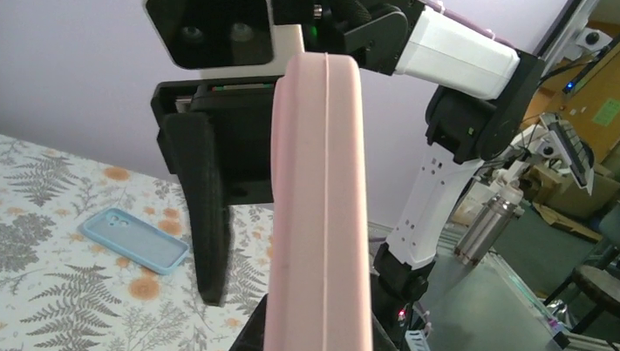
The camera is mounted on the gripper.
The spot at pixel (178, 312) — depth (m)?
0.503 m from the camera.
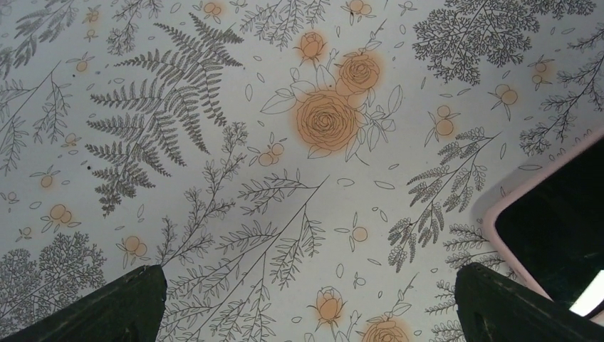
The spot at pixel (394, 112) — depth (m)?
0.205 m from the camera.
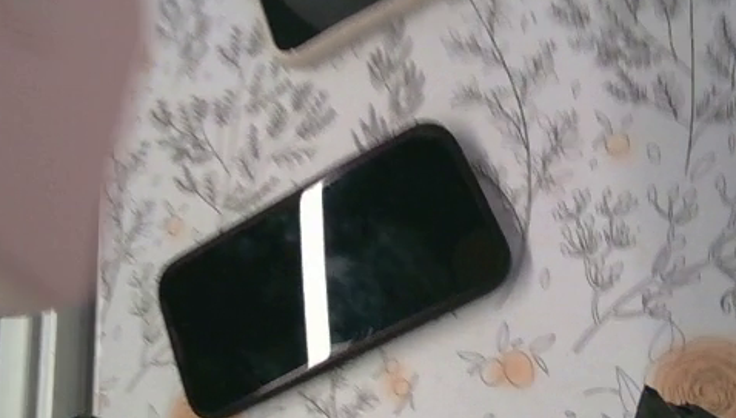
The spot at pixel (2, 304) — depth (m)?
0.094 m from the camera.
